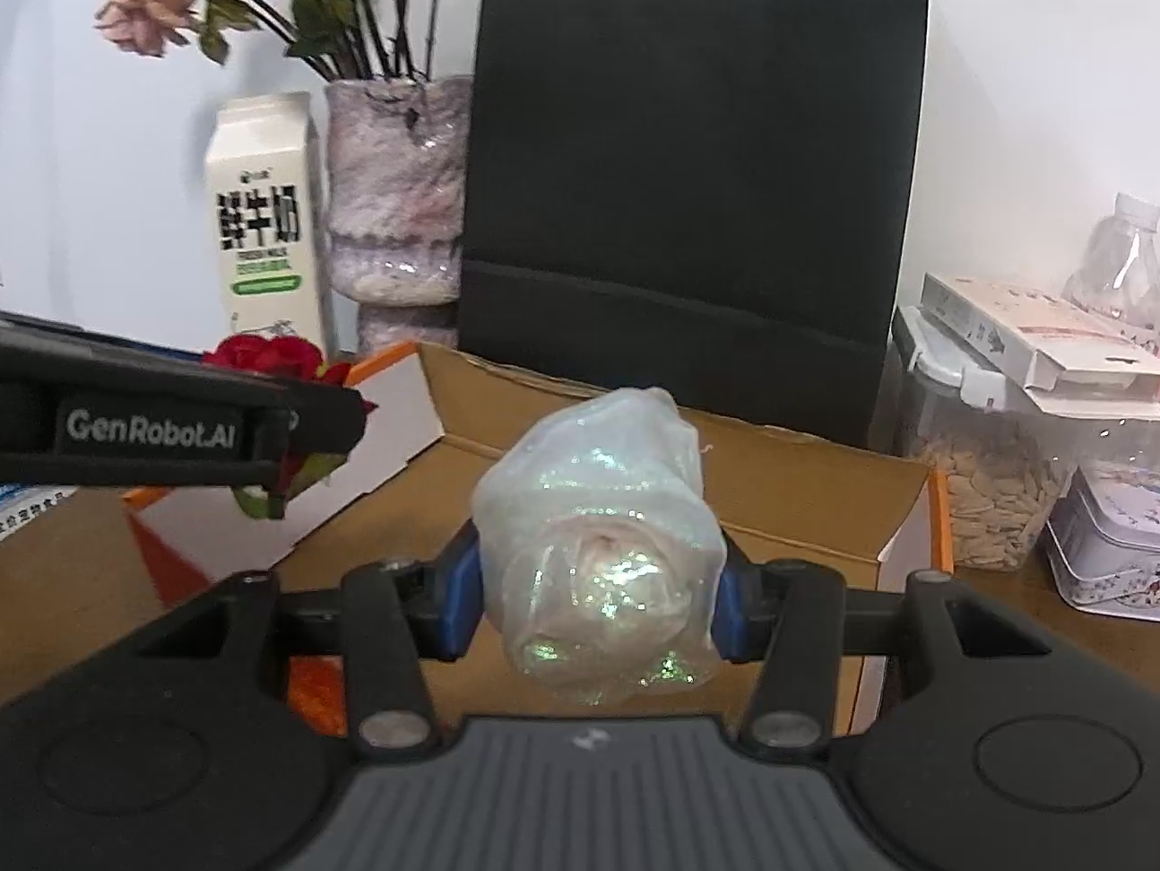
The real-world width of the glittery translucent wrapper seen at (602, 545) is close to 0.041 m.
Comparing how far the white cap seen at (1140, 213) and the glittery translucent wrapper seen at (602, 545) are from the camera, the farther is the white cap.
